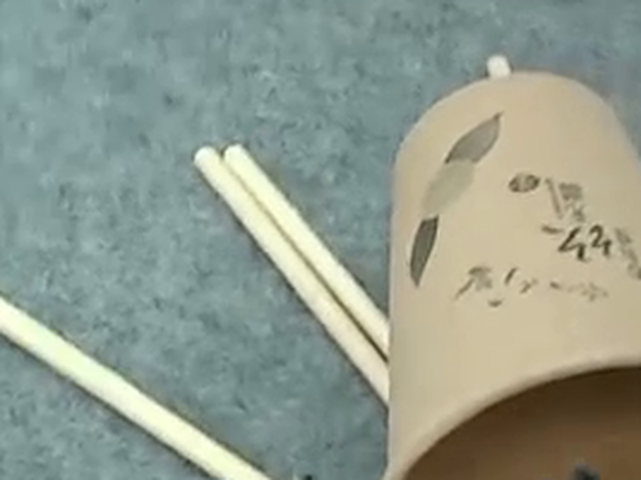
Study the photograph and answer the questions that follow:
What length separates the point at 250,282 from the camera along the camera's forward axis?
0.24 meters

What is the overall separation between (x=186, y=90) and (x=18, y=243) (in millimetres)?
56

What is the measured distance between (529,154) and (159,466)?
93mm

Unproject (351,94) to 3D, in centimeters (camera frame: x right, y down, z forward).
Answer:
(0.8, -3.5, 27.2)

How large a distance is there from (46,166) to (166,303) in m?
0.04

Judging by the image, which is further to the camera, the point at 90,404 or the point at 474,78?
the point at 474,78

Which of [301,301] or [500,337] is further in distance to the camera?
[301,301]

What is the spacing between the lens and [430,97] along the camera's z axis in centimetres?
27.6

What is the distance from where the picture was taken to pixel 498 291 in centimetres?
17.0

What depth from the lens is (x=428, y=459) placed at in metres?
0.20

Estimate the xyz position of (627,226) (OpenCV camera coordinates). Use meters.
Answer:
(0.051, -0.003, 0.179)

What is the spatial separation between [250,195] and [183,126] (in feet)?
0.09

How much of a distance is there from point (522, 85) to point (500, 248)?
1.92 inches

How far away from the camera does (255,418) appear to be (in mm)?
222

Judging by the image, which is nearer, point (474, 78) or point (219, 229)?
point (219, 229)

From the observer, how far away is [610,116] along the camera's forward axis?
215 mm

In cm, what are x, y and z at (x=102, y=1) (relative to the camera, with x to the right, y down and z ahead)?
(-5.1, -5.6, 27.6)

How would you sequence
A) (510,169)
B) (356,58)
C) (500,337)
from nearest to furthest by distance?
(500,337) → (510,169) → (356,58)

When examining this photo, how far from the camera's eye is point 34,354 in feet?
0.73

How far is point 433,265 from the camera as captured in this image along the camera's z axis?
0.19 m

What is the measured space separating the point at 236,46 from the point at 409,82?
0.04m

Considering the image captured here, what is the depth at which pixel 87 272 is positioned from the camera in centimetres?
23.6

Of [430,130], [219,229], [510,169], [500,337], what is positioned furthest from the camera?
[219,229]
